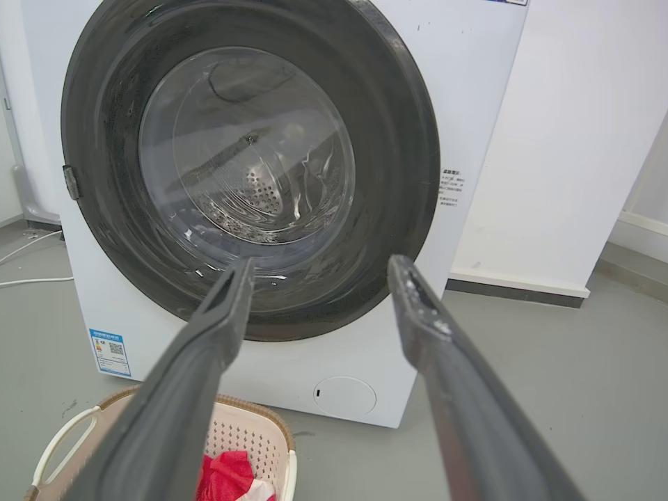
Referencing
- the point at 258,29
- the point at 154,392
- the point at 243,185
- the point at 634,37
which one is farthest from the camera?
the point at 634,37

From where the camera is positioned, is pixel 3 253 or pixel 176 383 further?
pixel 3 253

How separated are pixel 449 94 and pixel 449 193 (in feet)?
0.393

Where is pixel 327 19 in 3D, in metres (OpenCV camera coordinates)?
(-0.007, -0.234, 0.340)

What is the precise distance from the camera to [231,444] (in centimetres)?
55.4

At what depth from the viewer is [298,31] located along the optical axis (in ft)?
1.165

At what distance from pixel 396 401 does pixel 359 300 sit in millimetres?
286

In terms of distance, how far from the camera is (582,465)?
2.203 feet

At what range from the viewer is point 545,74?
86.6 cm

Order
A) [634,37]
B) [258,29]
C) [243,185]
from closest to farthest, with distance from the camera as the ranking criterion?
[258,29], [243,185], [634,37]

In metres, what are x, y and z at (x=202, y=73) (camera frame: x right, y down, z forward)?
(-0.164, -0.222, 0.414)

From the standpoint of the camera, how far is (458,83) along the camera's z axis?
0.392 metres

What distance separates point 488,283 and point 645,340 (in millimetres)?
490

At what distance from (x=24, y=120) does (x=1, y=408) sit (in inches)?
38.03

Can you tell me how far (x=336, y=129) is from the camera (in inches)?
16.59

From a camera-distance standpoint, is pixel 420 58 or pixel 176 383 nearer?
pixel 176 383

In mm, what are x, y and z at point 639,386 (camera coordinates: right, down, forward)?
(784, 349, 883)

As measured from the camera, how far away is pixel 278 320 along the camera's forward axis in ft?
1.673

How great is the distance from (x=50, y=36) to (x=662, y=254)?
1775mm

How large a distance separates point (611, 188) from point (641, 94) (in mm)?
250

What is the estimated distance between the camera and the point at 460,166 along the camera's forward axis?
43.4 centimetres

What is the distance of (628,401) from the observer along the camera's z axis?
0.836 m
